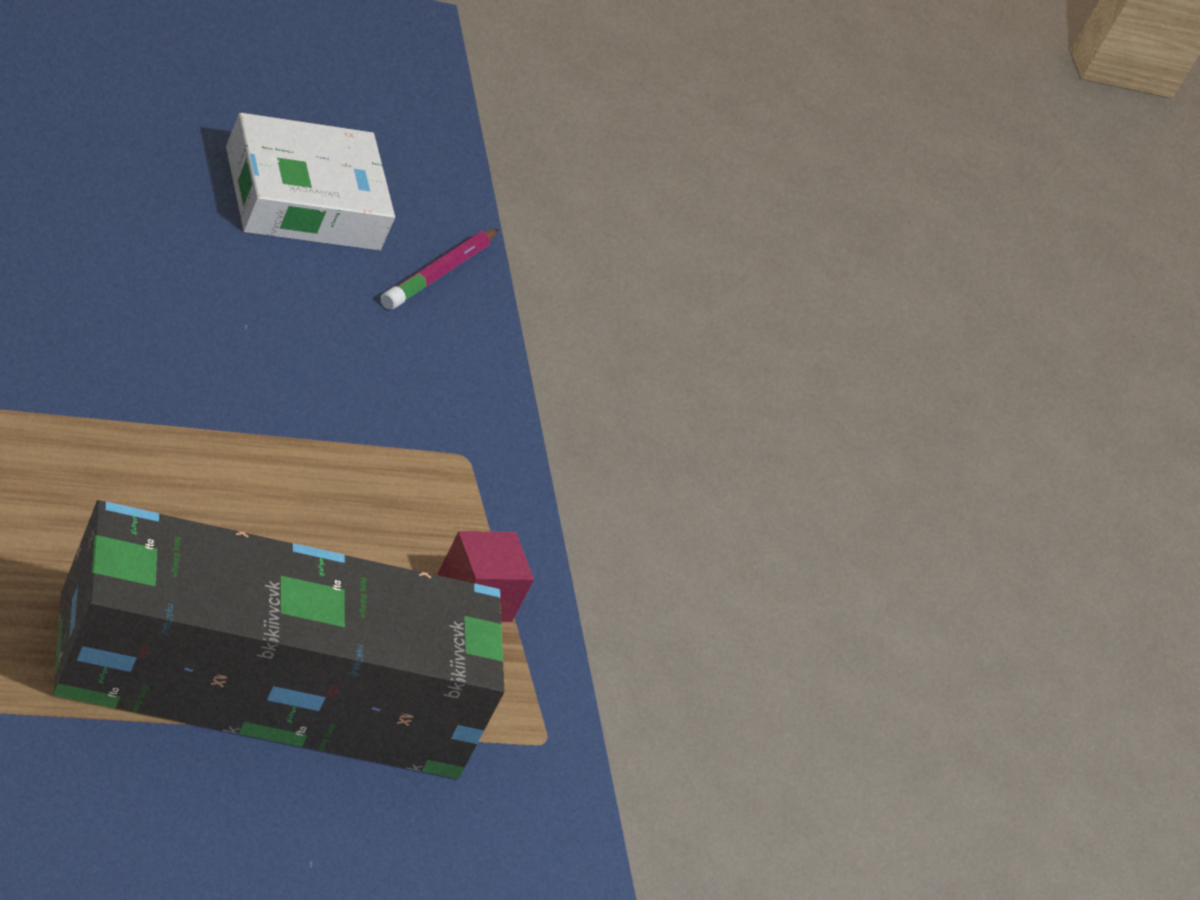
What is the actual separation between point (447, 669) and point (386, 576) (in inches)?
2.43

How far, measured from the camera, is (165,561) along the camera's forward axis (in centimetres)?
165.0

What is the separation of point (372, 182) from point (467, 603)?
367 millimetres

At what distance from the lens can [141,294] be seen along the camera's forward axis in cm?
188.6

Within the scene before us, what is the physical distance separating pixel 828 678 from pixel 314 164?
1.10 metres

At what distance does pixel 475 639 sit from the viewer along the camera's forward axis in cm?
169.0

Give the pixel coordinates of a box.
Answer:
(309, 182)

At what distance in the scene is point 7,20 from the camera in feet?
6.60

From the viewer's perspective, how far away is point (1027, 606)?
10.219ft

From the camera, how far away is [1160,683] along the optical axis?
3107mm

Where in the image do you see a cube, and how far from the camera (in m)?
[491,566], 1.784 m

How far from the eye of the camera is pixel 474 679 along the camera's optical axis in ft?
5.48

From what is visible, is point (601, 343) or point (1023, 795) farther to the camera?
point (601, 343)

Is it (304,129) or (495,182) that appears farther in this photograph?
(495,182)

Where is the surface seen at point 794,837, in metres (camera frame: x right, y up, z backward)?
(0.158, -0.314, -2.798)

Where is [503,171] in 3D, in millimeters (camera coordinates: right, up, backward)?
(-92, 265, -3287)

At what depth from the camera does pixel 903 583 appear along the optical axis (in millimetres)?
3074

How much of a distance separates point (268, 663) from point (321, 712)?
0.04m

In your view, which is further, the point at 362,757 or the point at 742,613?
the point at 742,613
